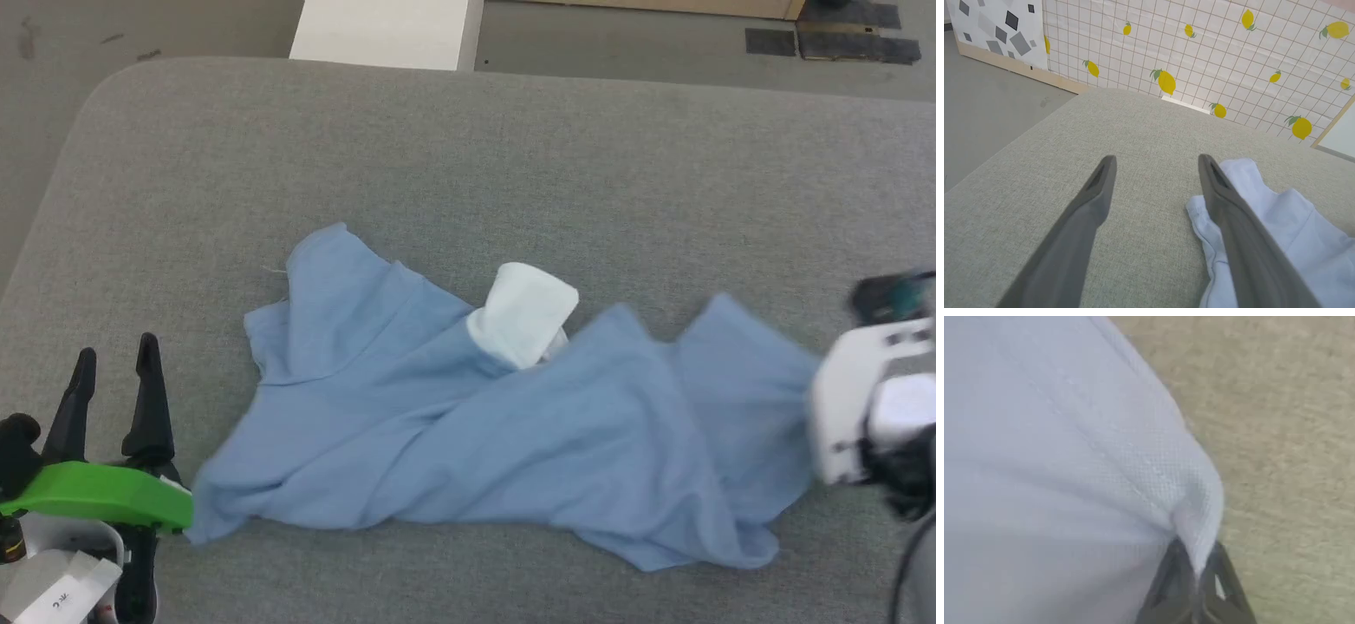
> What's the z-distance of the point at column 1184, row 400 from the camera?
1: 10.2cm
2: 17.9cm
1
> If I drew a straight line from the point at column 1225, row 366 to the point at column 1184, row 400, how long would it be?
1.4cm.
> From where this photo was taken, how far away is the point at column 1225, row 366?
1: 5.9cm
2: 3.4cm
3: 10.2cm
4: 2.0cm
3
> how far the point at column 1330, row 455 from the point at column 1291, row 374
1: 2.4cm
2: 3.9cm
1
